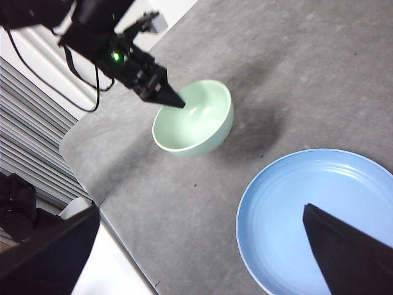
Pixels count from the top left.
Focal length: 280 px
TCP move to the plate near x=282, y=215 (L/R, U/D, F/B) (millimeters; use signs: + is left and down and forward): (-107, 145, 204)
the bowl near x=193, y=120 distance (gripper tips) (millimeters): 356
